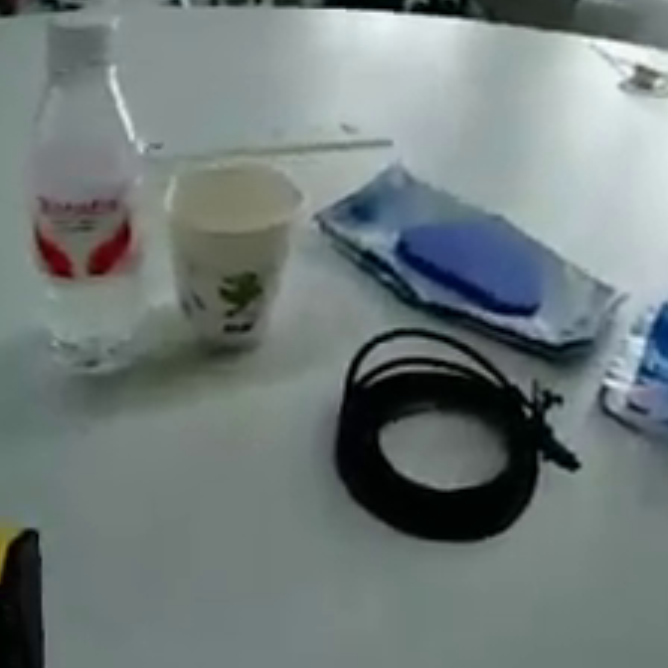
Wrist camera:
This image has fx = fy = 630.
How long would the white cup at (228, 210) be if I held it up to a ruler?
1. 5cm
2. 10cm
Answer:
2
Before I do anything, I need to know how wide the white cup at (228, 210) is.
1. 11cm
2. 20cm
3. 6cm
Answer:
3
